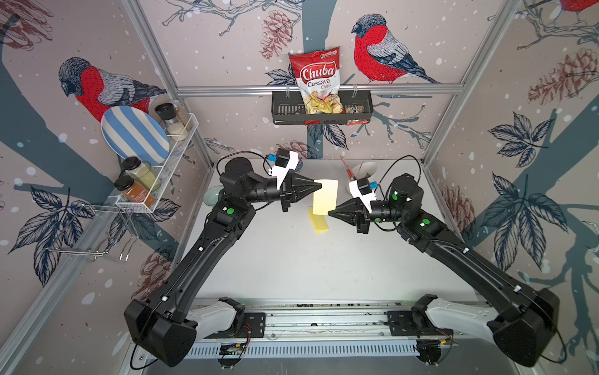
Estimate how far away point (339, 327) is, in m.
0.756
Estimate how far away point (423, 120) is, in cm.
112.0
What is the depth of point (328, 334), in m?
0.739
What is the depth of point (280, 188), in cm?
52.5
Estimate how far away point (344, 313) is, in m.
0.786
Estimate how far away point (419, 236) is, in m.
0.524
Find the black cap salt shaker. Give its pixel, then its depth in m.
(177, 133), 0.847 m
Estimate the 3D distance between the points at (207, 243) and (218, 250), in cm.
9.5
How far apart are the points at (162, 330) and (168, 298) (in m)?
0.048
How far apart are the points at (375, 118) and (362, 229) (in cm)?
70.3
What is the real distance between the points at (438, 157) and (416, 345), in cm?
86.5
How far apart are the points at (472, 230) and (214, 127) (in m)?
1.258
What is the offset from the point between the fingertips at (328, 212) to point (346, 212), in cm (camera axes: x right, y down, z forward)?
4.2, -0.5, -3.0
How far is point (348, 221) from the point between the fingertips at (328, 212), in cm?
5.9
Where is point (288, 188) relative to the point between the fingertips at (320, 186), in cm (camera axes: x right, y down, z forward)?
-7.7, 0.5, -4.8
